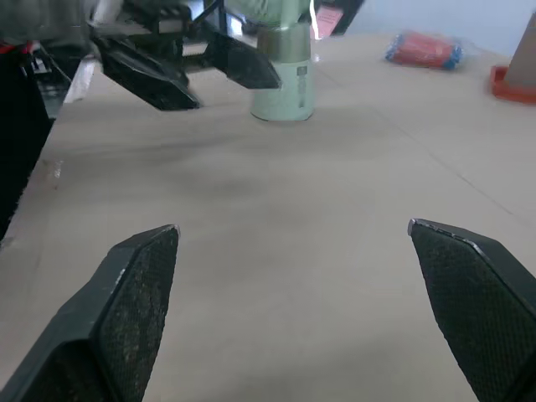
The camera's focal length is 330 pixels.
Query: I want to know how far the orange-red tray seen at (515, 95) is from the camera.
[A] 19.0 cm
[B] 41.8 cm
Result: [B] 41.8 cm
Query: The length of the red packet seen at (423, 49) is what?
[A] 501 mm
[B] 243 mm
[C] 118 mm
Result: [C] 118 mm
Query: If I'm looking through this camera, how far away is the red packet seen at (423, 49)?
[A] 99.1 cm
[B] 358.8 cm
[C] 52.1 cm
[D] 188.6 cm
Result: [C] 52.1 cm
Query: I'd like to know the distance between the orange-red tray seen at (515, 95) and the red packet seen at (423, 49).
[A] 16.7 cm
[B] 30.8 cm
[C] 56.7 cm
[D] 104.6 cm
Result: [A] 16.7 cm
